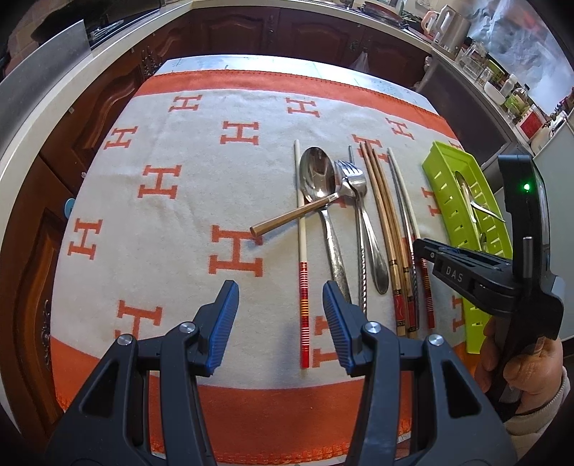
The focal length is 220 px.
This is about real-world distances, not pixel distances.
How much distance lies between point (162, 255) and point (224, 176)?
0.100m

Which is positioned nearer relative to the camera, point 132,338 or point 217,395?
point 132,338

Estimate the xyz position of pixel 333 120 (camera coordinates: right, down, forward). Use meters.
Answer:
(0.068, -0.161, 0.285)

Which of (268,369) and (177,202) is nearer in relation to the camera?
(268,369)

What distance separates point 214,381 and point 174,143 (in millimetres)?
254

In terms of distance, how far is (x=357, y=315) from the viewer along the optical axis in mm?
92

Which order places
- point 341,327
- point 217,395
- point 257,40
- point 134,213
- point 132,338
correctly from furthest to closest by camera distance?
point 257,40 → point 134,213 → point 217,395 → point 341,327 → point 132,338

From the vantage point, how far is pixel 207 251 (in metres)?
0.183

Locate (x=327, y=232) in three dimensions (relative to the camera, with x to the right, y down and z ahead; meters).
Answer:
(0.038, 0.000, 0.206)

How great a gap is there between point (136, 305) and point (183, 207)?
10.3cm

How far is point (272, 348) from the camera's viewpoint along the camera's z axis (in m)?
0.160

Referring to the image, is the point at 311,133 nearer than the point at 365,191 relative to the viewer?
No

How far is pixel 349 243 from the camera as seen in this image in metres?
0.208

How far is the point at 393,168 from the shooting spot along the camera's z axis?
26.4 cm

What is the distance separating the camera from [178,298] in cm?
16.2

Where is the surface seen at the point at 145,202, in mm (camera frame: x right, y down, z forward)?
(-144, -30, 190)

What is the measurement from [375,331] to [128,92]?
58.9 centimetres

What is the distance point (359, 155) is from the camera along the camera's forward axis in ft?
0.859

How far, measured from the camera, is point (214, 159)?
224mm

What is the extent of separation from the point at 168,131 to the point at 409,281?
330mm

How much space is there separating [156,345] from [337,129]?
30.5cm

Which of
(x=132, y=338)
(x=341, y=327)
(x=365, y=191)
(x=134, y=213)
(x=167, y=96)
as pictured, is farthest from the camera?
(x=167, y=96)

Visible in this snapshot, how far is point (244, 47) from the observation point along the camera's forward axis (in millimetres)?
659
